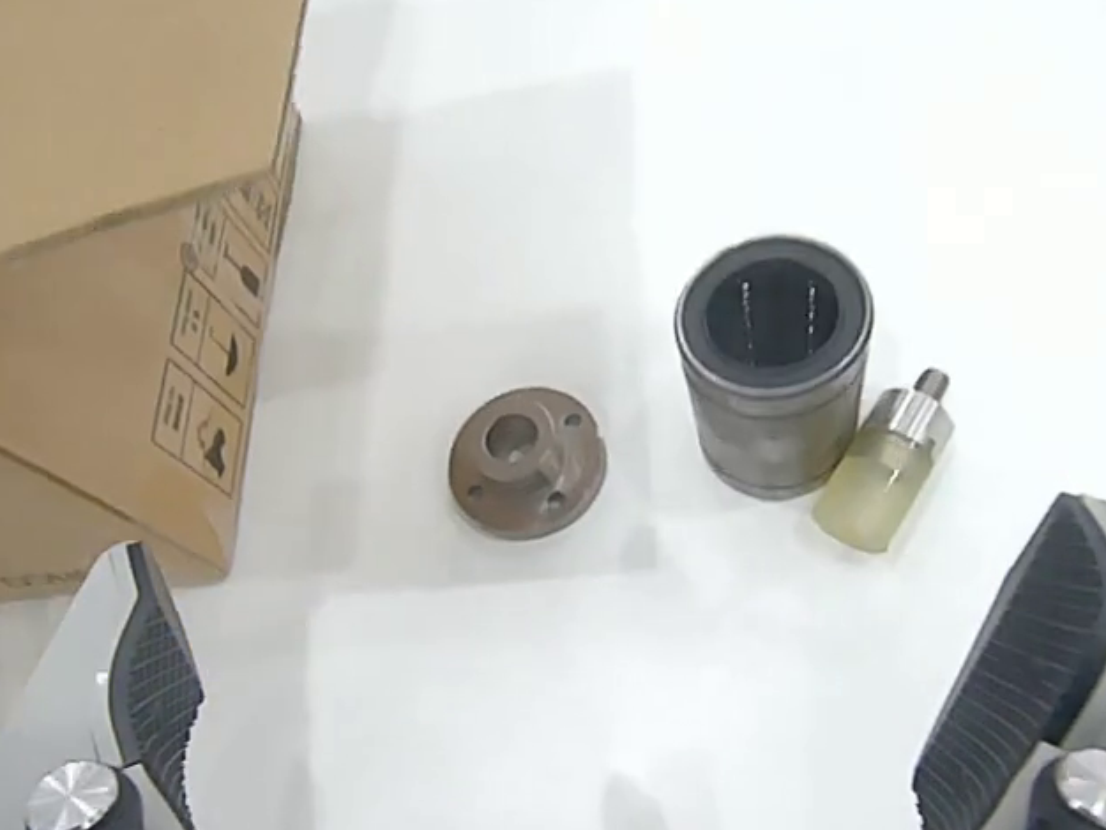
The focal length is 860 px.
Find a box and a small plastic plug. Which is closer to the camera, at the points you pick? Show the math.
Box: pixel (133, 41), depth ≈ 17.4 cm
Small plastic plug: pixel (891, 460), depth ≈ 24.9 cm
Comparison: 17.4 < 24.9
Closer to the camera: box
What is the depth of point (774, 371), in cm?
21.7
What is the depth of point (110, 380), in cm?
26.3
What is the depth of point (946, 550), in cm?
25.2
